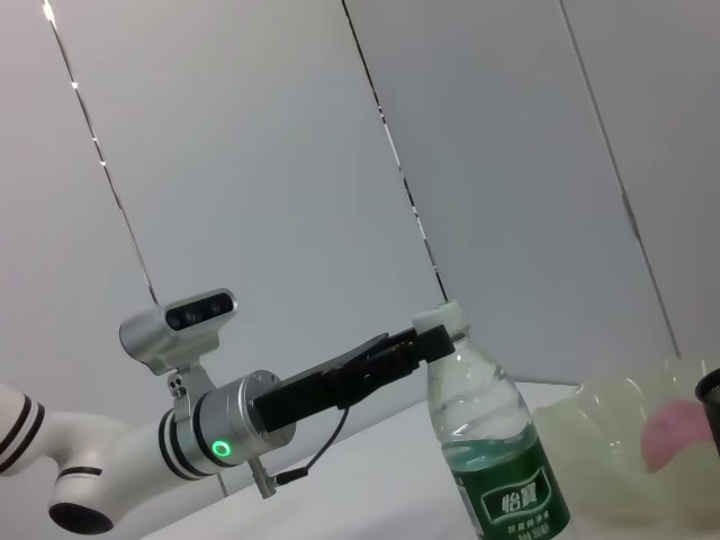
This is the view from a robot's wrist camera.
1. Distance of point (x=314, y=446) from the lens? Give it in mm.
958 mm
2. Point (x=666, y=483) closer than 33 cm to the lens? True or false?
false
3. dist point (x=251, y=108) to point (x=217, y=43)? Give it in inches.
3.8 in
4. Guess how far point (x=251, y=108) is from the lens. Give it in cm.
95.1 cm
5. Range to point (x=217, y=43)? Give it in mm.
938 mm
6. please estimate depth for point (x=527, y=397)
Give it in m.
0.862 m
